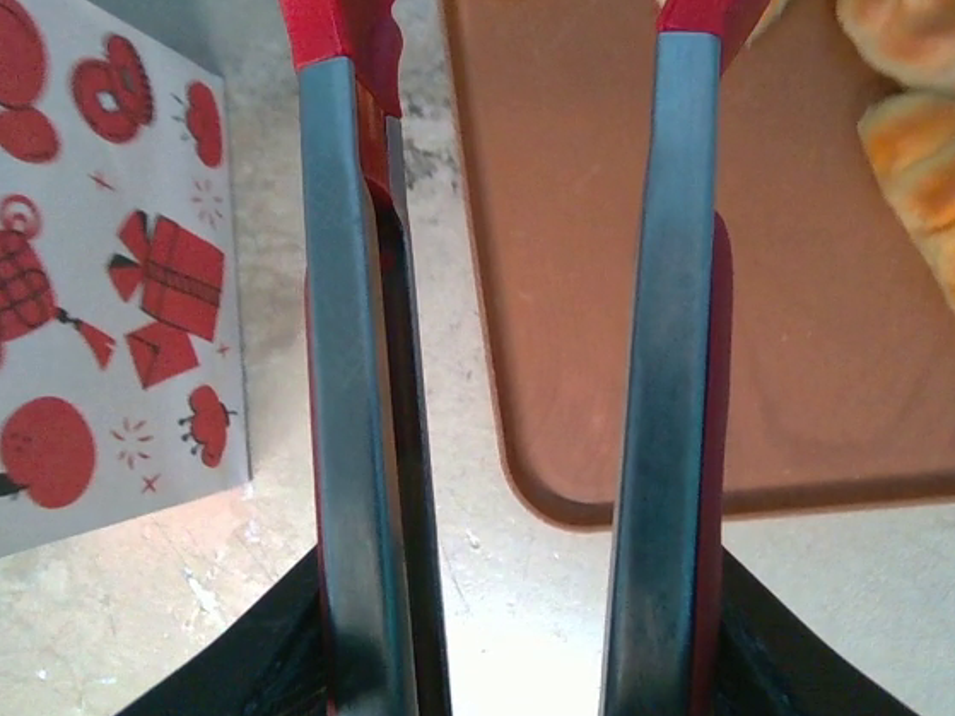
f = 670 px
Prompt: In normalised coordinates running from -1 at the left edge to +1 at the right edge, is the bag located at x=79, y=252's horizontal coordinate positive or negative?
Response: negative

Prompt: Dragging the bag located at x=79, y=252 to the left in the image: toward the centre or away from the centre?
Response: away from the centre

